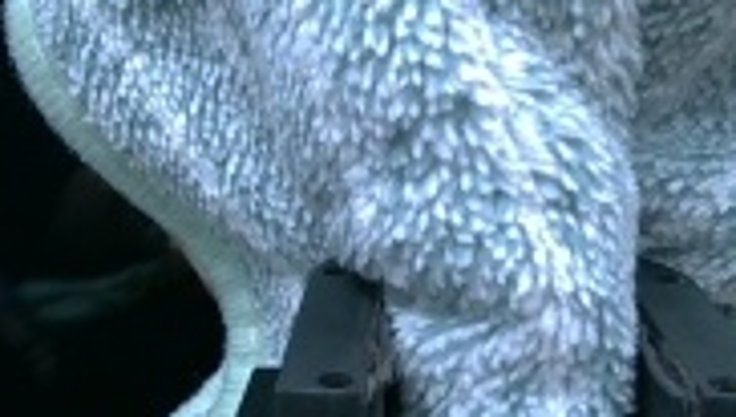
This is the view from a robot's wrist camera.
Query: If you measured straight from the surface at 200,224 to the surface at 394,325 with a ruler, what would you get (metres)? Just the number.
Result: 0.026
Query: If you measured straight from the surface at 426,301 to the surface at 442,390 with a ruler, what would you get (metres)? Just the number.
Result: 0.009
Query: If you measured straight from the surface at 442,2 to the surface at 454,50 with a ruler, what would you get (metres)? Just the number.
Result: 0.004
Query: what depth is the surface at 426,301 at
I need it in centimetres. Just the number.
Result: 8.4
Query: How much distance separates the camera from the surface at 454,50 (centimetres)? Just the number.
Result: 8.0
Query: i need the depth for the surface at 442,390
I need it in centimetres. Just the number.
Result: 8.2
